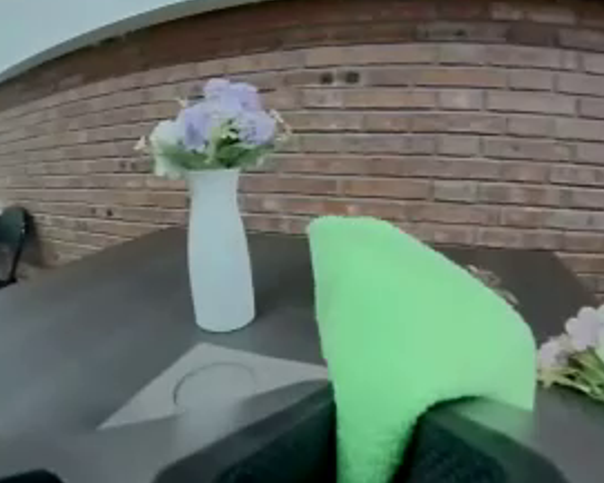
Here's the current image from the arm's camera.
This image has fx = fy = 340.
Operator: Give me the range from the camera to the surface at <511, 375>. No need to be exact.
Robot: ~8 cm
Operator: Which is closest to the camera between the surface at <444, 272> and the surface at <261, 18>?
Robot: the surface at <444, 272>
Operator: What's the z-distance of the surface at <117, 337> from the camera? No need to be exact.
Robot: ~49 cm
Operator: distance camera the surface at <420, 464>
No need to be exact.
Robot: ~8 cm
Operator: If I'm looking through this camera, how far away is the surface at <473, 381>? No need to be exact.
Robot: ~8 cm
